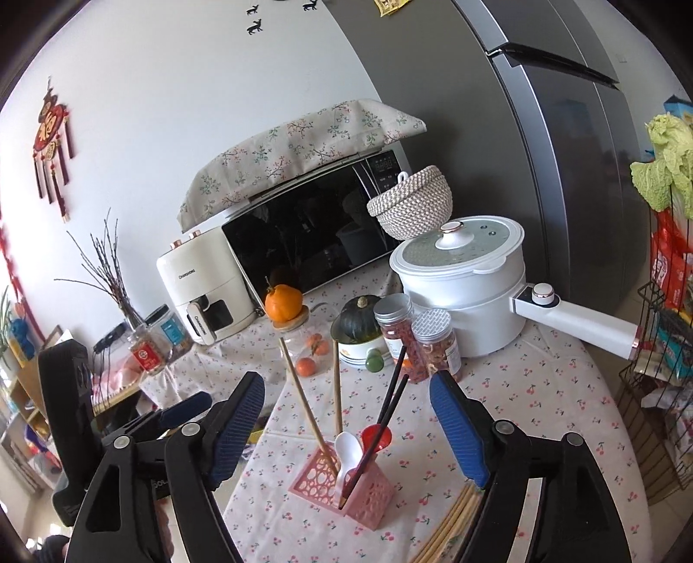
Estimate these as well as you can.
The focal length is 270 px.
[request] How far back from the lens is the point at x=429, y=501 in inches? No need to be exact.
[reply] 10 inches.
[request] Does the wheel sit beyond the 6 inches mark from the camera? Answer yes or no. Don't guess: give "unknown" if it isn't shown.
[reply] unknown
